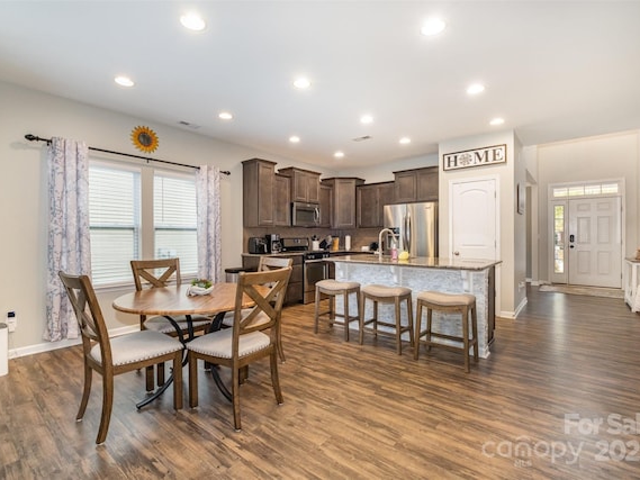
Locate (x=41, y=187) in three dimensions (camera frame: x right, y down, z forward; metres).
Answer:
(-3.01, -0.57, 3.48)

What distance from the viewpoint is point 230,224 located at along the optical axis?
5315 millimetres

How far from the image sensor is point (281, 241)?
243 inches

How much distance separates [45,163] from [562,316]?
7.05m

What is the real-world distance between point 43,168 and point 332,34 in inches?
133

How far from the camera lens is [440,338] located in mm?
3560

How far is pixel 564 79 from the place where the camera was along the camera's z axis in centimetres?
315

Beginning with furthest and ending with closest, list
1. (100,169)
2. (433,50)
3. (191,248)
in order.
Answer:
(191,248)
(100,169)
(433,50)

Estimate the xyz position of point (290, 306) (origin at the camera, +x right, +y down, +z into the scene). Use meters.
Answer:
(-0.52, 1.17, 5.68)

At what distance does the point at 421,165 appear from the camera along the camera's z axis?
651cm

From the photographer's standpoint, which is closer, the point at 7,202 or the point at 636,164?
the point at 7,202

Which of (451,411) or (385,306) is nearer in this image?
(451,411)

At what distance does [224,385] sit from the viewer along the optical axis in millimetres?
2681

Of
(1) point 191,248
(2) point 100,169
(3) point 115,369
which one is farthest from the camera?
(1) point 191,248

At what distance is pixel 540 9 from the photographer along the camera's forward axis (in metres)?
2.17

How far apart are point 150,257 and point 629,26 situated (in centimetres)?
528

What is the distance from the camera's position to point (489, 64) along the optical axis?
2873 mm

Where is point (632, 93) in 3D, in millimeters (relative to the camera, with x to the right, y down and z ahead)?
(3431, -1604, 3521)

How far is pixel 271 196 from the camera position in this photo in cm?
556

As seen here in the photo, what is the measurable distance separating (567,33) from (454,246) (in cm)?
331

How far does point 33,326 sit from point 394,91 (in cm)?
461

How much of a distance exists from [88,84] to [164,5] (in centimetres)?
177

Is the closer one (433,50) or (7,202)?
(433,50)
